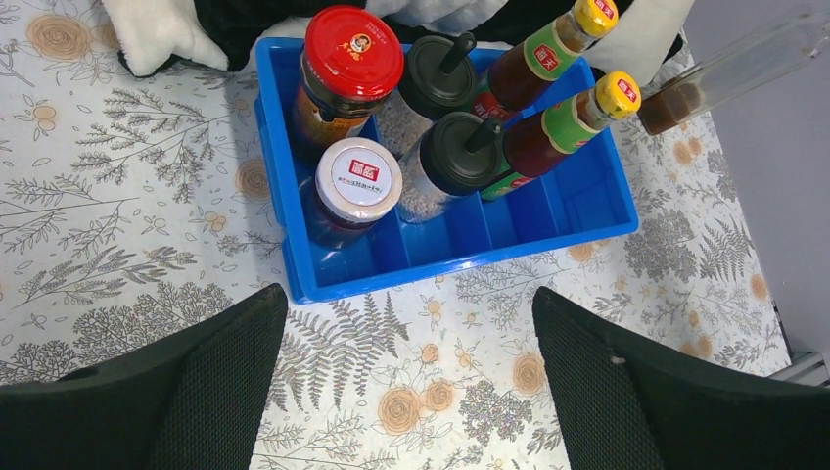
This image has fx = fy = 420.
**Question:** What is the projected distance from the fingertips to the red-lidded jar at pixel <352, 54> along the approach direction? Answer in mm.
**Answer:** Still 181 millimeters.

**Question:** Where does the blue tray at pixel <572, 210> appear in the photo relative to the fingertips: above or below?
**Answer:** The blue tray at pixel <572, 210> appears above the fingertips in the photo.

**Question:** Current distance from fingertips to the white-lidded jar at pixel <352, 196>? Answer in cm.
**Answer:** 15.5 centimeters away.

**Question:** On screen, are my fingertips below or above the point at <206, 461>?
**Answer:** In the picture, the fingertips are above the point at <206, 461>.

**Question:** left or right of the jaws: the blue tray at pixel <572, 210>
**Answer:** Pretty sure it's right.

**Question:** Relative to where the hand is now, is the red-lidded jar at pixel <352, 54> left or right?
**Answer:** I'm going with left.

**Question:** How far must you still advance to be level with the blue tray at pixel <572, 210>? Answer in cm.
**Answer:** That'd be 26.2 centimeters.

